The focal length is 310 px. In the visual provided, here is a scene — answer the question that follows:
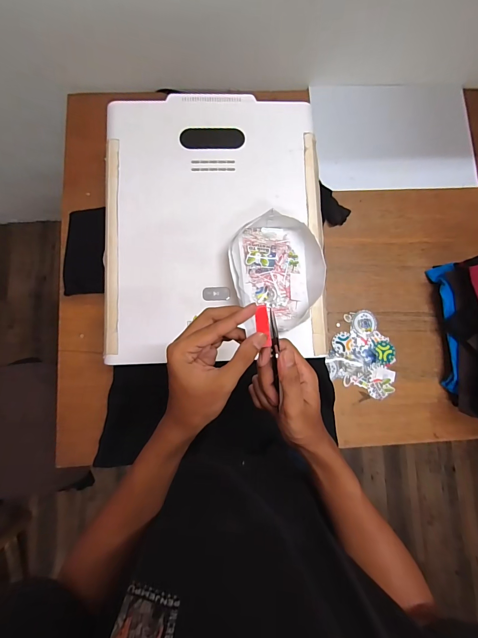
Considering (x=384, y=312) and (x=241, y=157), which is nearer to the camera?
(x=241, y=157)

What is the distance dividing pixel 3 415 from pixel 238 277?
3.903 ft

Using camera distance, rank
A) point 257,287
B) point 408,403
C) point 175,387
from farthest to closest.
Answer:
1. point 408,403
2. point 257,287
3. point 175,387

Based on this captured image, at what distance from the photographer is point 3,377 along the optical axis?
3.771ft

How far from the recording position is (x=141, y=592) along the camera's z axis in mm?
252

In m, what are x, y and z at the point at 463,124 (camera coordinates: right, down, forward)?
(0.587, -0.509, 0.820)

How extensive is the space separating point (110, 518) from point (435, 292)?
78.1cm

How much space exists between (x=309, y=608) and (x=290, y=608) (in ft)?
0.050

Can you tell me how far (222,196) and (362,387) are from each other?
1.698 feet

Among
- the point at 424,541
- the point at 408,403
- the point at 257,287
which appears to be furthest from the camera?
the point at 424,541

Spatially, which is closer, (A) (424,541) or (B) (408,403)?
(B) (408,403)

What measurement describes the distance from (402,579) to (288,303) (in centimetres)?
39.7

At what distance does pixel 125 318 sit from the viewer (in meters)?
0.560

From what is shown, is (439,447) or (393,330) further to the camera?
(439,447)

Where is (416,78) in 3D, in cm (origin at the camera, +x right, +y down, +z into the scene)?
(47.1, -63.7, 83.3)

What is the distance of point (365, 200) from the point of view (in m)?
0.780

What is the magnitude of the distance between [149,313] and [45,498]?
1328mm

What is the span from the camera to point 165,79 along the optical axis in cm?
96.6

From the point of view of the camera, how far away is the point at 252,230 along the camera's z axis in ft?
1.881

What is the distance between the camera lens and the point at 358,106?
87.9 cm

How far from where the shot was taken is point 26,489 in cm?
130.5

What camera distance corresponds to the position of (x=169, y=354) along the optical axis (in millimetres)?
317

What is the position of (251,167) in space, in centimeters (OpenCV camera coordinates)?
(2.3, -28.9, 60.0)
